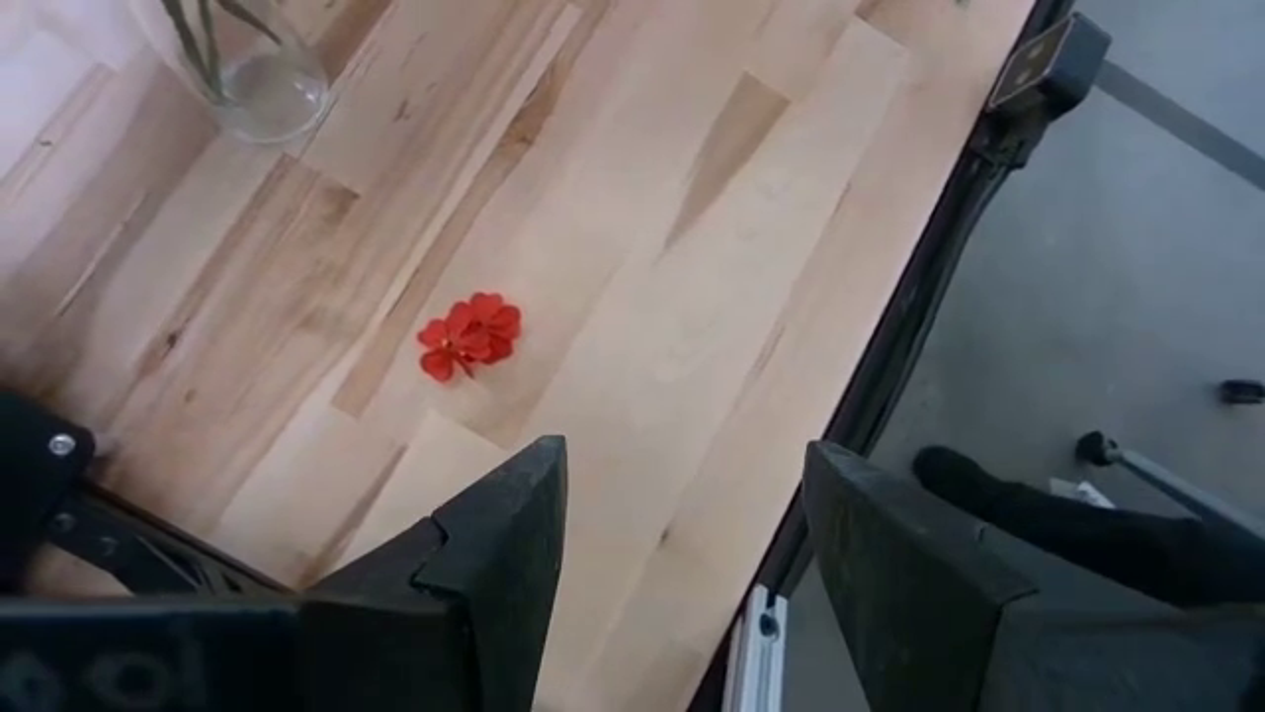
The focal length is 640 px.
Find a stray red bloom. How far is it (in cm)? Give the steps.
Location: (471, 337)
Edges: (421, 360), (520, 311)
Size in pixels = sqrt((520 - 421)^2 + (360 - 311)^2) = 110 px
Physical size: about 5.4 cm
Depth = focal length * physical size / size in pixels = 640 * 5.4 / 110 = 31.4 cm
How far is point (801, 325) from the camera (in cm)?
34.9
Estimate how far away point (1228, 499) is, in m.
1.291
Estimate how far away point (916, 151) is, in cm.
36.9
